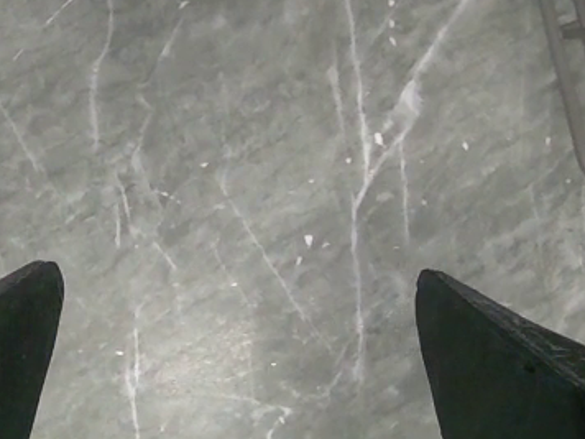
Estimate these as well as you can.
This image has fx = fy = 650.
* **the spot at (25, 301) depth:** 12.7 centimeters
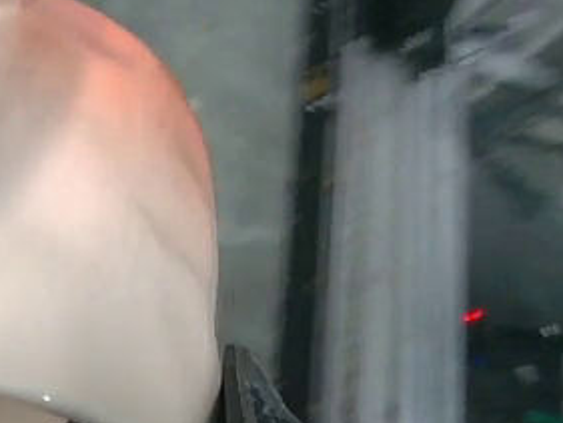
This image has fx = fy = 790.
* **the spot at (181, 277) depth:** 11.3 centimeters
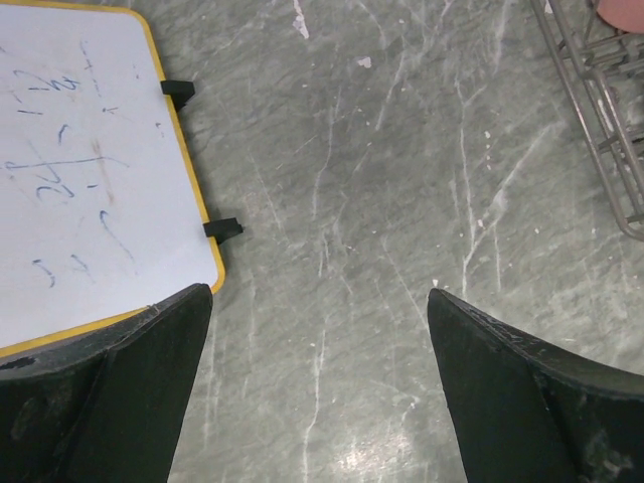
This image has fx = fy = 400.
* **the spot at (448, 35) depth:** 37.4 centimeters
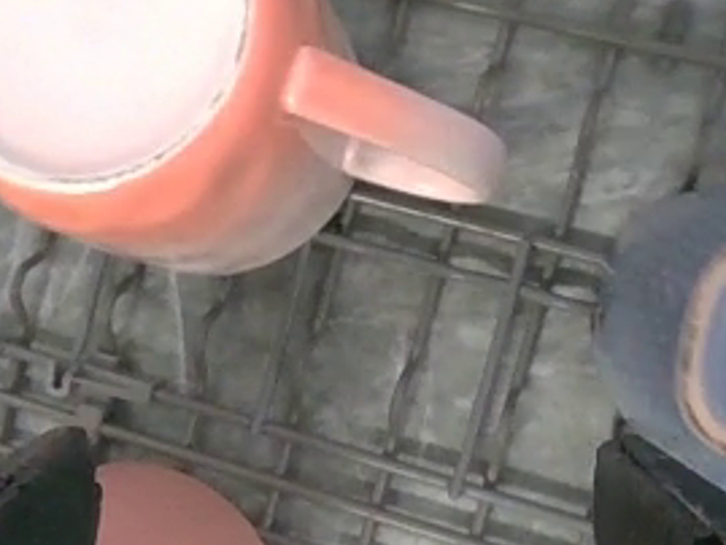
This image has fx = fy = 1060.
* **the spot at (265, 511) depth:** 30.5 centimeters
